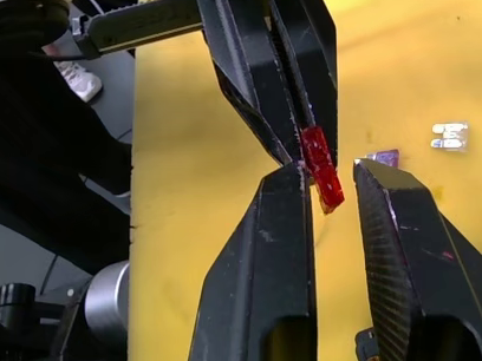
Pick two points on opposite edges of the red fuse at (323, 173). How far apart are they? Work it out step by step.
Real size ≈ 1.9 cm
Endpoints: (307, 127), (335, 208)
Apparent size = √((335 - 307)² + (208 - 127)²) = 86 px
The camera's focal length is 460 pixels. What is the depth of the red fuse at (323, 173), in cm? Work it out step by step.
Depth = focal length · real size / apparent size = 460 · 1.9 / 86 = 10.2 cm
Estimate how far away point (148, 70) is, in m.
0.377
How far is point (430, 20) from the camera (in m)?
0.309
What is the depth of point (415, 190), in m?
0.077
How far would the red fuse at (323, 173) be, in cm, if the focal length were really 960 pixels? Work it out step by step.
Depth = focal length · real size / apparent size = 960 · 1.9 / 86 = 21.2 cm
